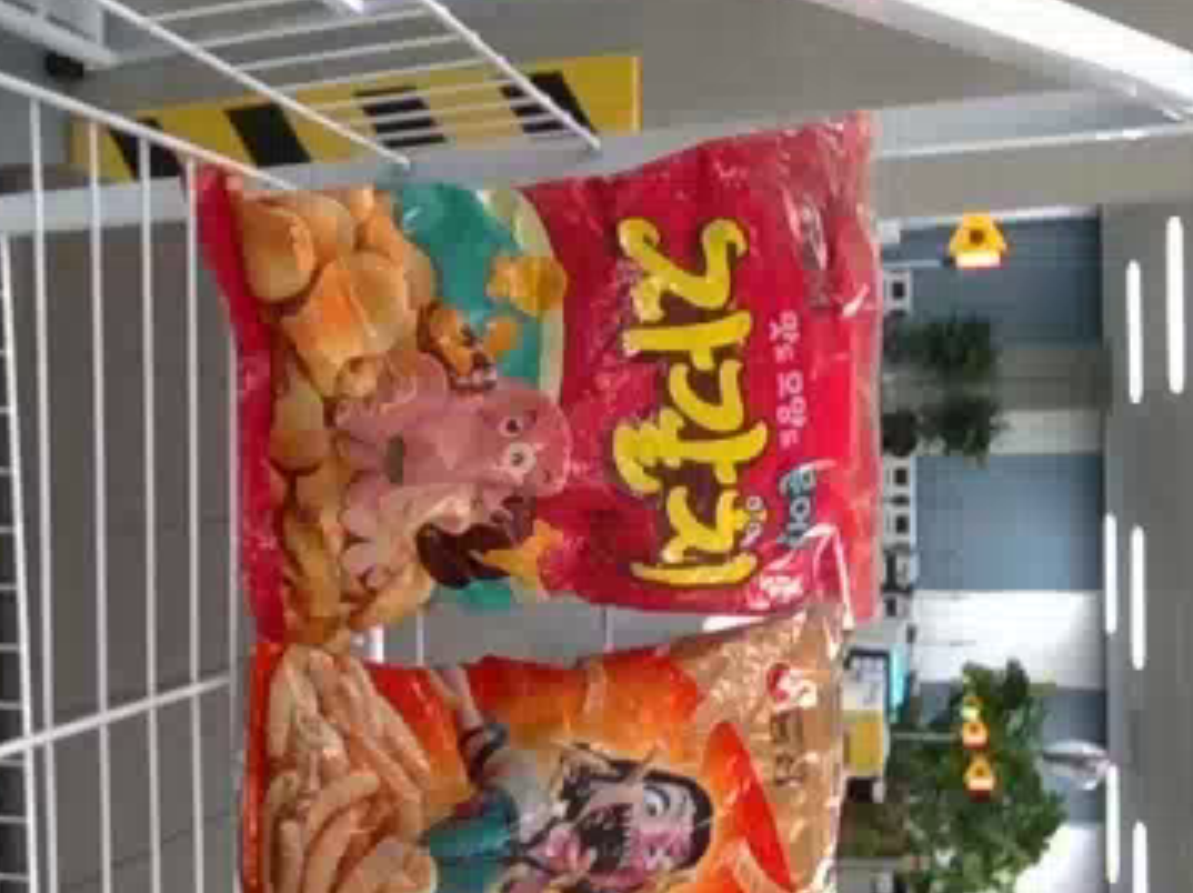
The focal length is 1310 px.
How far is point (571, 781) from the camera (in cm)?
42.1
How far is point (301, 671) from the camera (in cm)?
42.1
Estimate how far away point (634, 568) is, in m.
0.43
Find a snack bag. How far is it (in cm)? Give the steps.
Position in the image: (524, 868)
Edges: (244, 886), (836, 847)
Size in the image = √((836 − 244)² + (886 − 847)²) = 593 px
Physical size ≈ 20.1 cm
Depth = focal length × physical size ÷ size in the image = 1310 × 20.1 ÷ 593 = 44.4 cm
